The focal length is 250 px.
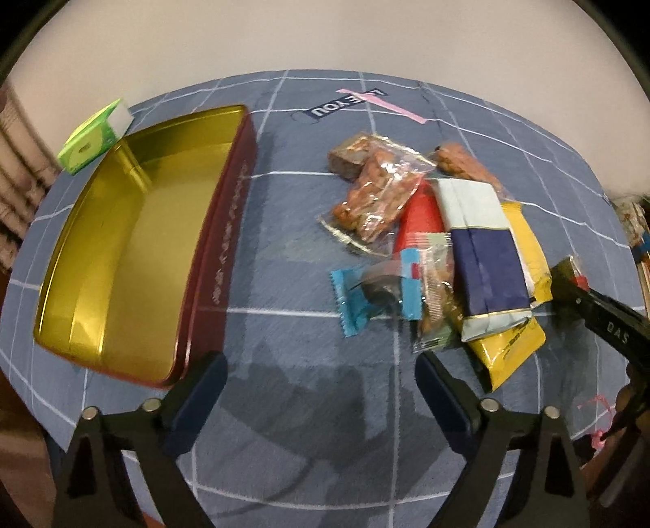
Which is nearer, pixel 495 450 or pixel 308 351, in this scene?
pixel 495 450

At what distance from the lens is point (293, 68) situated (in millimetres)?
319

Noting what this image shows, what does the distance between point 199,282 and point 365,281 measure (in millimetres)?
90

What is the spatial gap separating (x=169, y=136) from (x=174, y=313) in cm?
19.5

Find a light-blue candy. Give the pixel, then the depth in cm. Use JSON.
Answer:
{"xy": [358, 297], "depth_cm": 14.5}

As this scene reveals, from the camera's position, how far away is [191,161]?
21.7 cm

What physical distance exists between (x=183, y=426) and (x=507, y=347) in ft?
0.587

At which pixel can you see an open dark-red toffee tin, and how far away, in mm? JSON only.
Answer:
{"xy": [211, 260], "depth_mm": 132}

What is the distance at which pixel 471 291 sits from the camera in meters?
0.128

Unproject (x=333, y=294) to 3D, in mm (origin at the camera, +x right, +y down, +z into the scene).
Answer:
(8, 9, 162)

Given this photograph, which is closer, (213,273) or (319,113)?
(213,273)

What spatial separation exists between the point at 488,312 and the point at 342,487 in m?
0.135

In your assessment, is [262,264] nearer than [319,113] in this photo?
Yes

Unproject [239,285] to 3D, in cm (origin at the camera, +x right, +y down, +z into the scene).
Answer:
(-5.5, 0.3, 16.4)

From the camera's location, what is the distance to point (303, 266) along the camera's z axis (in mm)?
170

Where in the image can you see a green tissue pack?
(94,138)

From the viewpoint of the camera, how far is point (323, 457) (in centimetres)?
12.0

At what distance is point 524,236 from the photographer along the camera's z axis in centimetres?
15.8

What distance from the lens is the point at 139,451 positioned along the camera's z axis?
1.58 inches

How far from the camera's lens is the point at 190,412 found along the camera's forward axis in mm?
67
